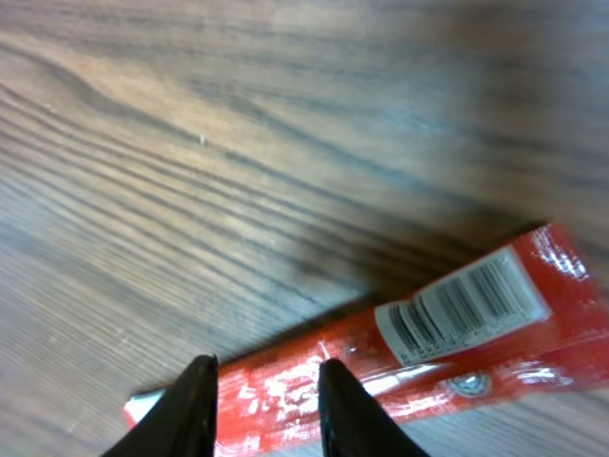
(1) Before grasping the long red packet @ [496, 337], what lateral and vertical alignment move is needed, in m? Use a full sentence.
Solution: For a straight-on approach to the long red packet @ [496, 337], shift the end effector 0.051 m right and 0.010 m up.
